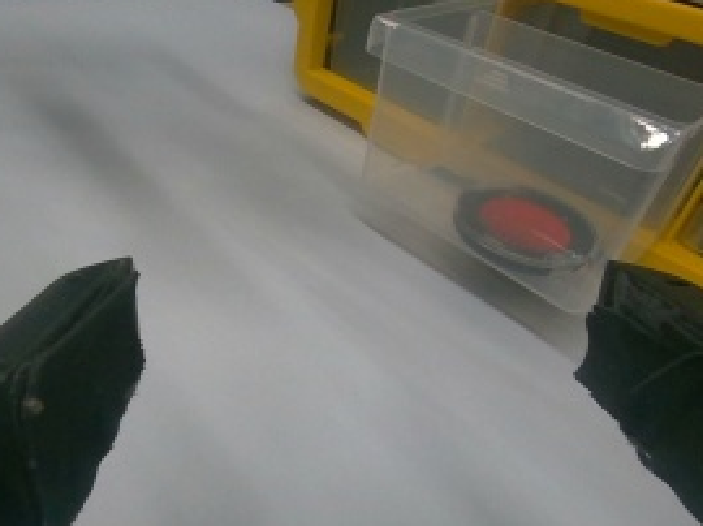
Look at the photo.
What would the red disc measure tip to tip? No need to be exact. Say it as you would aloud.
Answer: Four centimetres.
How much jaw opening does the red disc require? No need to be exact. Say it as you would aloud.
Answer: Two centimetres.
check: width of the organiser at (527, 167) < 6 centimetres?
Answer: No.
